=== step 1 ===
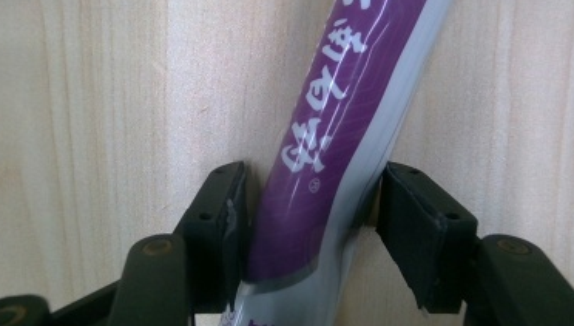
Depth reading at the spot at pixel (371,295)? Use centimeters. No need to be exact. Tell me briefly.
That's 11 centimetres.

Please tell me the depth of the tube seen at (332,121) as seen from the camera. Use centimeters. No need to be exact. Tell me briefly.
I'd estimate 8 centimetres.

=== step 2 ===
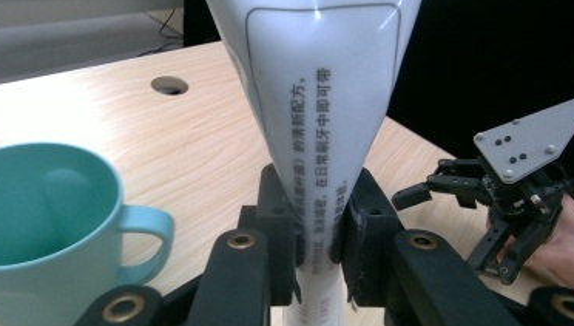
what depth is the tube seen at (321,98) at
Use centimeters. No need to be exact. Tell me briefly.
The depth is 6 centimetres.

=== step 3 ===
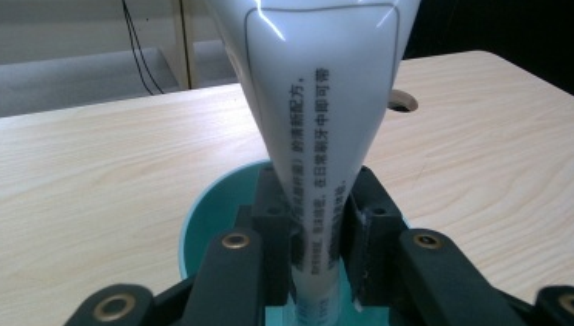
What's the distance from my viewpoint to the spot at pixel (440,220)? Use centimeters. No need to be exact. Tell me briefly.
Its depth is about 27 centimetres.

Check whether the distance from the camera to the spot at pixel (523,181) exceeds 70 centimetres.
No.

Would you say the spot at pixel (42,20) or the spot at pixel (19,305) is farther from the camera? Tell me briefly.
The spot at pixel (42,20) is further away.

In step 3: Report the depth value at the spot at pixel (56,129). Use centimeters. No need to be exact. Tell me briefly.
About 30 centimetres from the camera.

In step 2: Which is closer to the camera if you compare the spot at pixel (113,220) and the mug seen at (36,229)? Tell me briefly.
The spot at pixel (113,220) sits closer.

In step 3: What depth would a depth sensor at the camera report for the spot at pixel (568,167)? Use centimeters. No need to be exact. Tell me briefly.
Its depth is about 33 centimetres.

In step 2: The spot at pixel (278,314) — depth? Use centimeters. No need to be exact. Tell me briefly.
Approximately 26 centimetres.

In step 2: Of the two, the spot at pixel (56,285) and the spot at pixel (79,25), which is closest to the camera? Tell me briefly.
It looks like the spot at pixel (56,285) is nearer.

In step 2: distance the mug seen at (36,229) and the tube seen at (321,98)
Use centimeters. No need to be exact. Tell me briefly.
Around 25 centimetres, point to point.

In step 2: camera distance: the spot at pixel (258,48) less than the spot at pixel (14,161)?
Yes.

